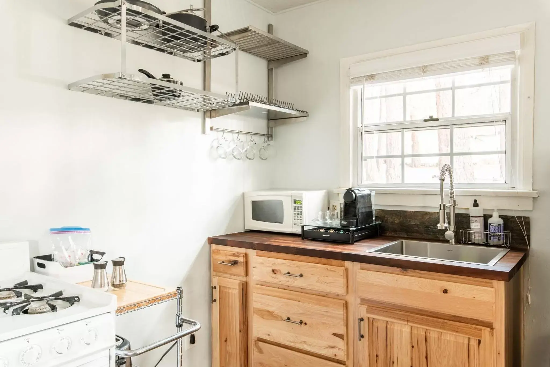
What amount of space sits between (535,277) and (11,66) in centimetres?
273

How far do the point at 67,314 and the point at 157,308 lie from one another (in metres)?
1.09

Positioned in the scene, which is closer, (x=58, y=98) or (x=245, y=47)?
(x=58, y=98)

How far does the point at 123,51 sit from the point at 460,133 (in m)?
1.96

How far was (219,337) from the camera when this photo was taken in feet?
8.42

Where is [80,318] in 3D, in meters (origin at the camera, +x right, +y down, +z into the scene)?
(-0.62, 0.43, 1.30)

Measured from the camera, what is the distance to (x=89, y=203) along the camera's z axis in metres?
2.00

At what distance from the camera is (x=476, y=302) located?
172 cm

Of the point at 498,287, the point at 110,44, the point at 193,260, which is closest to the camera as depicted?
the point at 498,287

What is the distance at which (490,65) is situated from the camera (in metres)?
2.32

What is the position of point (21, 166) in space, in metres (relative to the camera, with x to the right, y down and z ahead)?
(-1.09, -0.08, 1.76)

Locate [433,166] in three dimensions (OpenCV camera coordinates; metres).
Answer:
(1.01, -0.11, 2.60)

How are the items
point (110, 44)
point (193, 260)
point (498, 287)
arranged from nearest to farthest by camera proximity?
point (498, 287)
point (110, 44)
point (193, 260)

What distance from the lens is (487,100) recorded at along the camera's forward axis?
2.41 m

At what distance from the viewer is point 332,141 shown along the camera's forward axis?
2896mm

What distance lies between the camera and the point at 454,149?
2518 mm

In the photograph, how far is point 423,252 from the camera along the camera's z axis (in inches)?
95.5

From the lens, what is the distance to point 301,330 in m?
2.22

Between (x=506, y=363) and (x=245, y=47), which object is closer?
(x=506, y=363)

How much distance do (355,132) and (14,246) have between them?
2095 mm

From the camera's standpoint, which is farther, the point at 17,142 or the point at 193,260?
the point at 193,260

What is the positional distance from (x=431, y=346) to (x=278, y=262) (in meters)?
0.87

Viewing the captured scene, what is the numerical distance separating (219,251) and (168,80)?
3.63ft
